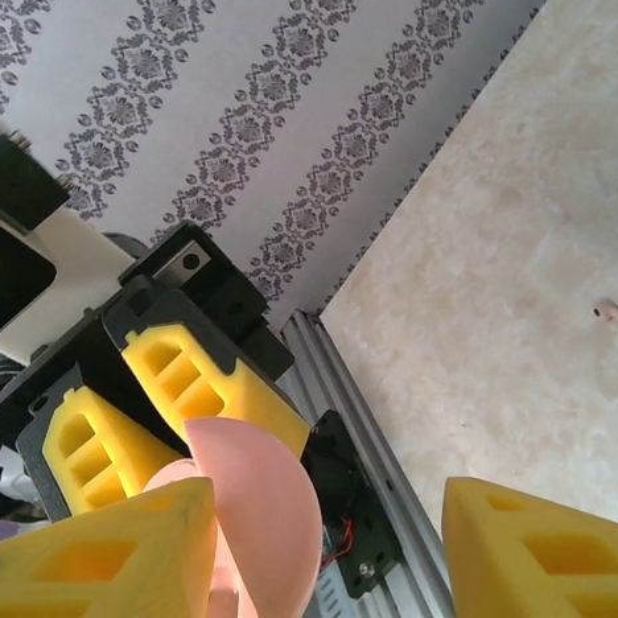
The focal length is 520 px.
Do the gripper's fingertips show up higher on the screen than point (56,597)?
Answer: yes
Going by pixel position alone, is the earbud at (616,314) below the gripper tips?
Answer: no
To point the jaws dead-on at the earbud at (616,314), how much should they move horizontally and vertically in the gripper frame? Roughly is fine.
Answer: right: 21 cm / down: 10 cm
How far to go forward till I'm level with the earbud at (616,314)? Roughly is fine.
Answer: 27 cm
